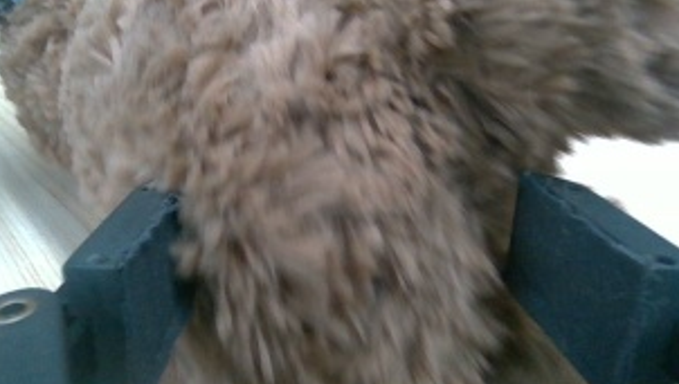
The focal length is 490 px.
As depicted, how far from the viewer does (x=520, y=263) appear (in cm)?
8.8

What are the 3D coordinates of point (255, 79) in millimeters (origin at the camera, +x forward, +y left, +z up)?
(78, 14, 18)

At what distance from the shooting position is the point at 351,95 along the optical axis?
0.078 metres

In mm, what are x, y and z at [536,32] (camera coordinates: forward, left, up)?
(76, -30, 25)

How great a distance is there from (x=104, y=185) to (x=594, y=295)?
9.0cm

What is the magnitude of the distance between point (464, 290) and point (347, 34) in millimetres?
47

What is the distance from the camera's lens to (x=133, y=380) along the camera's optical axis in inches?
2.62

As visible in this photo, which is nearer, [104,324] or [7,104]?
[104,324]

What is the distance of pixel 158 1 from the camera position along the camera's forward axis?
0.084 metres

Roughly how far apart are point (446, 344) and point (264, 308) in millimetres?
31

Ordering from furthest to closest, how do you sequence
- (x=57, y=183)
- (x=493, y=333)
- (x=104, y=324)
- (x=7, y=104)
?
(x=7, y=104) > (x=57, y=183) > (x=493, y=333) > (x=104, y=324)

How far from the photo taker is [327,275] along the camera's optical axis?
0.254 feet

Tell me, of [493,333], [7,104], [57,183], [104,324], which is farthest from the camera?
[7,104]

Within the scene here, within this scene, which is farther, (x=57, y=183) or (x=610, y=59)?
(x=57, y=183)

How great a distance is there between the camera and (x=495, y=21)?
0.250 feet

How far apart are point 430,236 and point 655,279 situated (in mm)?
30

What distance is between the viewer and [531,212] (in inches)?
3.39

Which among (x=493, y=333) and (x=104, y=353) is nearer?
(x=104, y=353)

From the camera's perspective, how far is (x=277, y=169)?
0.078 m

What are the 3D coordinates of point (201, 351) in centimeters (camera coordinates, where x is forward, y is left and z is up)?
(8.4, 2.4, -2.8)

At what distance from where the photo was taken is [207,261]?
8.0 cm

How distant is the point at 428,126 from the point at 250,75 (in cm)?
3.0

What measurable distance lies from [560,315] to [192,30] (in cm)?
7.6
